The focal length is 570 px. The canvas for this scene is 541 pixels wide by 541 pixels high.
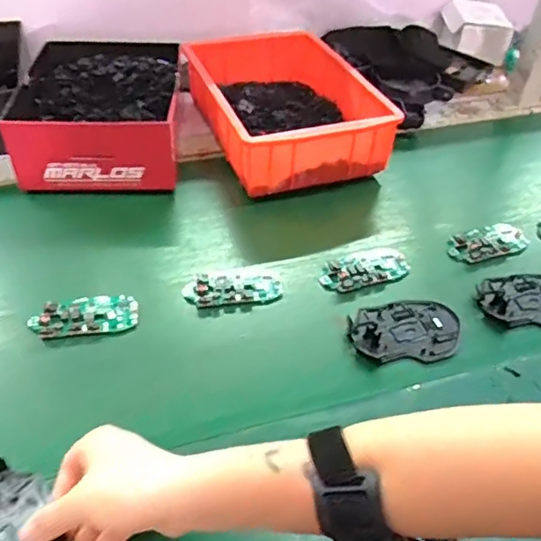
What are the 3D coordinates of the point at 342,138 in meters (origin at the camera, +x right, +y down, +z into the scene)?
(0.085, -0.156, 0.673)

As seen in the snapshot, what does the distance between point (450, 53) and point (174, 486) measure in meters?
0.904

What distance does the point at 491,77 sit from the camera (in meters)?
0.952

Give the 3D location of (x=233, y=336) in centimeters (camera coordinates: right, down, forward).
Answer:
(-3.7, 6.5, 56.0)

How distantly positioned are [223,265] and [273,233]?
0.411 m

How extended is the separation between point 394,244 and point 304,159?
14.6 cm

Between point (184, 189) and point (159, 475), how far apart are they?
43.5 cm

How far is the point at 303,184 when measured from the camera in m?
0.699

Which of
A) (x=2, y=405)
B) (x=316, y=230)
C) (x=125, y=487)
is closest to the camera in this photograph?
(x=125, y=487)

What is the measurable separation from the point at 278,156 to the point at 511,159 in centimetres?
50.0

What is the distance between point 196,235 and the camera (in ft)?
2.139

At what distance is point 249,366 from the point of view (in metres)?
0.547

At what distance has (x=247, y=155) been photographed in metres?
0.646

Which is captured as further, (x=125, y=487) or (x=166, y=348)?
(x=166, y=348)

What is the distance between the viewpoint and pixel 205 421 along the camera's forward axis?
53.3 cm

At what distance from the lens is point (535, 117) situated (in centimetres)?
90.6

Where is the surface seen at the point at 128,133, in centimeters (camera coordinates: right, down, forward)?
(-16.0, -15.4, 63.6)

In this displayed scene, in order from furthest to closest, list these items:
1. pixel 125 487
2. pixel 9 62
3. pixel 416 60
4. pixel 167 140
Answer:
pixel 416 60
pixel 9 62
pixel 167 140
pixel 125 487

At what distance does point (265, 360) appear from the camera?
0.546 meters

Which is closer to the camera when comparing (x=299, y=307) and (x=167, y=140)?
(x=299, y=307)

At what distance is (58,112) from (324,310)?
1.451ft

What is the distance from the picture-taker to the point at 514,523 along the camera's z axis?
278 millimetres

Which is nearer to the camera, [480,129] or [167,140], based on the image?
[167,140]
